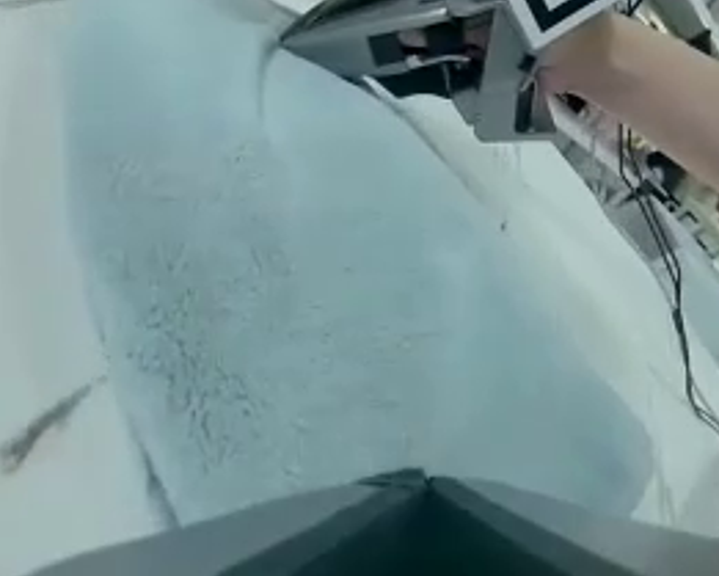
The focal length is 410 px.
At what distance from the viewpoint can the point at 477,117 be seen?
0.244 meters

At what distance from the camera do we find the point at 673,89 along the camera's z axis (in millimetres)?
195

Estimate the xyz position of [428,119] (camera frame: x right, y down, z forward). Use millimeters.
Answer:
(58, -148, 346)

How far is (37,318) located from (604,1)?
257mm

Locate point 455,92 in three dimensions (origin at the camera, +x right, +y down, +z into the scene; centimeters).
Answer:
(5.8, -12.3, 23.9)

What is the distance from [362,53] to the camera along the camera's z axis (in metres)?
0.207

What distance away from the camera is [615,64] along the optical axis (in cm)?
20.5

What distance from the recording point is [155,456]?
0.373ft

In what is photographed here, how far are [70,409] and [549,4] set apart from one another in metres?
0.237

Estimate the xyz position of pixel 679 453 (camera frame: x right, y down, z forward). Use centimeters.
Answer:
(21.4, 11.6, 22.2)

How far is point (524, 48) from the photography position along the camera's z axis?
18.2cm

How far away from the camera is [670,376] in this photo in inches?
11.37

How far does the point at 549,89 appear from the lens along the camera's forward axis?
0.235m

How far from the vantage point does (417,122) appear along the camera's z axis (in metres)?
0.327
